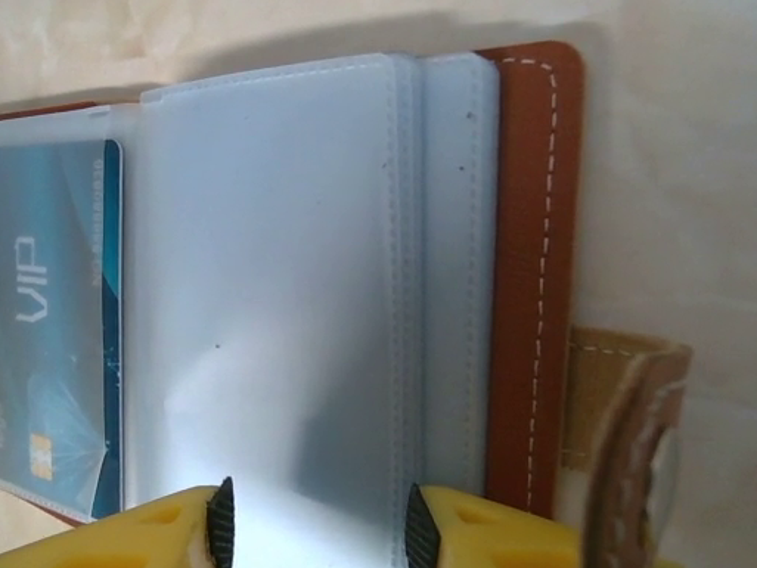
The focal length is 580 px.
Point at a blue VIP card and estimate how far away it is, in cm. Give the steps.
Pixel: (45, 223)
Endpoints: (45, 145), (45, 505)
Size in pixels = 505 - 145 = 360 px
Real size ≈ 8.8 cm
Distance from the camera = focal length * real size / size in pixels = 580 * 8.8 / 360 = 14.2 cm
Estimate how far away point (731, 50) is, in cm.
7.4
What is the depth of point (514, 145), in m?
0.086
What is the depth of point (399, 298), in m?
0.091
